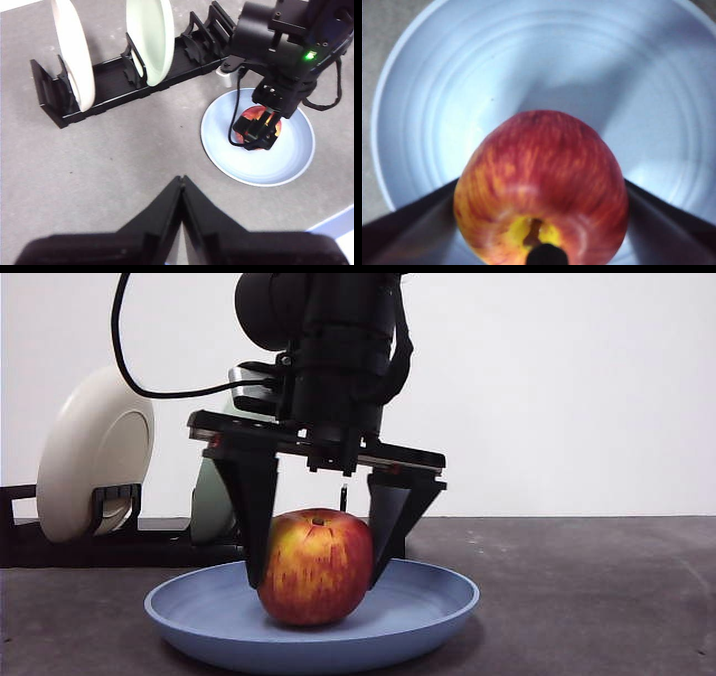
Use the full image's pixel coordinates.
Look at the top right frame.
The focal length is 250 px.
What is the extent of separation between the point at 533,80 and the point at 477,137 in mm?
49

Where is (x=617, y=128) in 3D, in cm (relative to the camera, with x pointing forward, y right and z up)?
(14.4, 4.3, 0.2)

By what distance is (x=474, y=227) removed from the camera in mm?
87

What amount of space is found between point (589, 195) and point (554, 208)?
0.01 meters

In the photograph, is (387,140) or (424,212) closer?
(424,212)

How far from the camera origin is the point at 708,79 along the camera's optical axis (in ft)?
0.38

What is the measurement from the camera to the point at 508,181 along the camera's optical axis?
8.0 cm

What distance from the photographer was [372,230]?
0.214 ft

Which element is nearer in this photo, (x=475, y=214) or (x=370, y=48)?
(x=475, y=214)

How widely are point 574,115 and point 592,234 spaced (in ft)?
0.24

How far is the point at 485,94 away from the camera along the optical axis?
0.14m

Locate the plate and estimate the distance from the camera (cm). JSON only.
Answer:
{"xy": [444, 82], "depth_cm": 13.8}

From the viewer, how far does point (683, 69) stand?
0.397 ft

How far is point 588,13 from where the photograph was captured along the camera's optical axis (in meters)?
0.12

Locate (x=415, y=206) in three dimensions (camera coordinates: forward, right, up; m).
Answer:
(0.092, -0.047, -0.027)

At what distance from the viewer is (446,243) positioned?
0.10 meters

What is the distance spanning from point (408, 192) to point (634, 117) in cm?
13.9

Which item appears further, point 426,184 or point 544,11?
point 426,184

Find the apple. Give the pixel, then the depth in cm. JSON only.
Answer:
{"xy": [541, 188], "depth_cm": 7.9}
